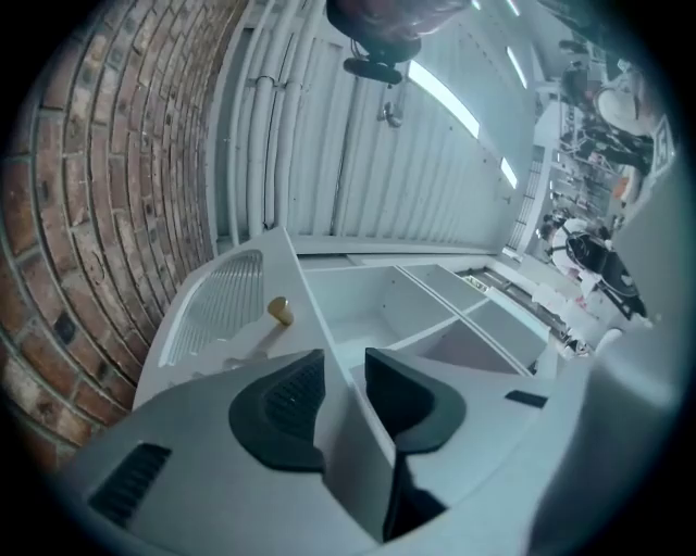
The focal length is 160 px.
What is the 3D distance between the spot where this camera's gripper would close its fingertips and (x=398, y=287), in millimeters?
542

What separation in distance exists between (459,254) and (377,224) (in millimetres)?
1753

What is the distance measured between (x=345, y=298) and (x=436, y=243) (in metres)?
2.175

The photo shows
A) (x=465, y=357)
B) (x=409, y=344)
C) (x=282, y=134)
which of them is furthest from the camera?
(x=282, y=134)

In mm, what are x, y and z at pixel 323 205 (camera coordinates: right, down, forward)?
(-201, -603, 1365)

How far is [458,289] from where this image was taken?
2.147 feet

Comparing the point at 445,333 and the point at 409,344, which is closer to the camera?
the point at 409,344

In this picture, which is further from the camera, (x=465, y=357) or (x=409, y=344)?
(x=465, y=357)

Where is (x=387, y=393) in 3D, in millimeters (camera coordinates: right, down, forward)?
(22, 63, 74)

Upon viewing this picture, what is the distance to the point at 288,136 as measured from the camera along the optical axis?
0.686m

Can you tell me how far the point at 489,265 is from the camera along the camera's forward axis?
122.55 inches

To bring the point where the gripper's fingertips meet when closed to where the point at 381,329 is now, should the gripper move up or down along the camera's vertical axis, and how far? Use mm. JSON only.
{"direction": "down", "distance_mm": 174}

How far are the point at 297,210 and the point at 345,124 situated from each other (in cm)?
82.0

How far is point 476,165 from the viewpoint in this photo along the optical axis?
6.119 ft

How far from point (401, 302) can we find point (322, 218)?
43.74 inches

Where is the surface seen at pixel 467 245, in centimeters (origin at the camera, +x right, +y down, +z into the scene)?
(228.3, -54.3, 268.4)

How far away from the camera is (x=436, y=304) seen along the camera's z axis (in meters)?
0.469

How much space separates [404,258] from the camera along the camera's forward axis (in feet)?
5.766

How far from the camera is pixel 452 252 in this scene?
2351 millimetres

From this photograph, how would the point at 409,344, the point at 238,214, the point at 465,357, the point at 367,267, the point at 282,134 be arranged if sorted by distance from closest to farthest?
the point at 409,344
the point at 465,357
the point at 367,267
the point at 282,134
the point at 238,214

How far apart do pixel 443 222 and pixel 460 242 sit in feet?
2.847

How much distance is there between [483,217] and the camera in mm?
2641

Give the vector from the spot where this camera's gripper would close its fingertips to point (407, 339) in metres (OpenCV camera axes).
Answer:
(0.118, 0.082, 0.206)

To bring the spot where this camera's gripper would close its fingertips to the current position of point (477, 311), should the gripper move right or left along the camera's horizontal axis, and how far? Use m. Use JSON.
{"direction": "right", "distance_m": 0.463}

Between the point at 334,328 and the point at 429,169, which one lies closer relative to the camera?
the point at 334,328

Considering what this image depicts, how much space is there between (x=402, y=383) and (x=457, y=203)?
2.832 meters

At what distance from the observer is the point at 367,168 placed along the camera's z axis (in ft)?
4.342
